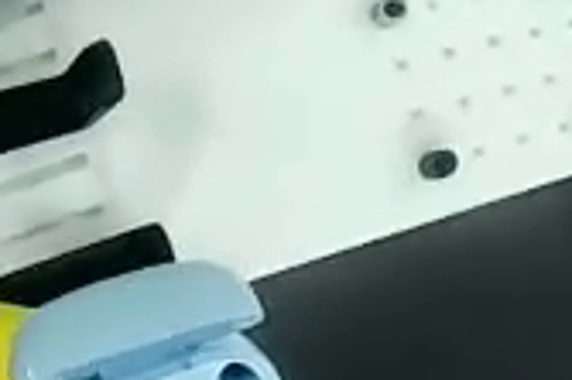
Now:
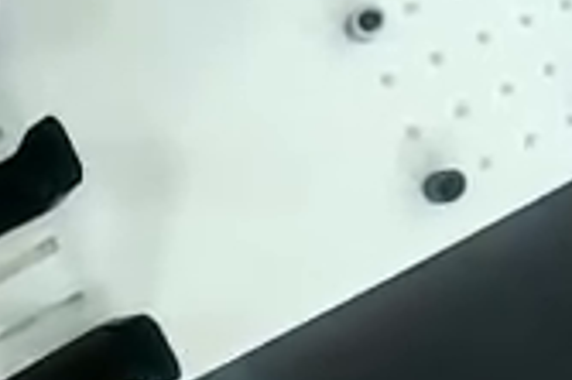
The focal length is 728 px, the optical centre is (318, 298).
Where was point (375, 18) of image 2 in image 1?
[398, 9]
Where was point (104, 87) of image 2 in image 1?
[151, 30]
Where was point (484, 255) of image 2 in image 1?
[467, 235]
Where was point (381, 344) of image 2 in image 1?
[362, 299]
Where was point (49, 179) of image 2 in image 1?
[92, 96]
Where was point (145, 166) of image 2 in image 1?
[177, 105]
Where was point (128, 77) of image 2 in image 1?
[175, 24]
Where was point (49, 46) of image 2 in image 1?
out of view
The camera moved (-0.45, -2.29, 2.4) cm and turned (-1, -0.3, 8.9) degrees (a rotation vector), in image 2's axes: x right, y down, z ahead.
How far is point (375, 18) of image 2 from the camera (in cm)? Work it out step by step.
Same point in image 1: (398, 9)
Lens distortion: too large to triangulate
Estimated depth ≈ 22.1 cm
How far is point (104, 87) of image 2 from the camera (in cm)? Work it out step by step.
Same point in image 1: (151, 30)
Lens distortion: too large to triangulate
Estimated depth ≈ 21.5 cm
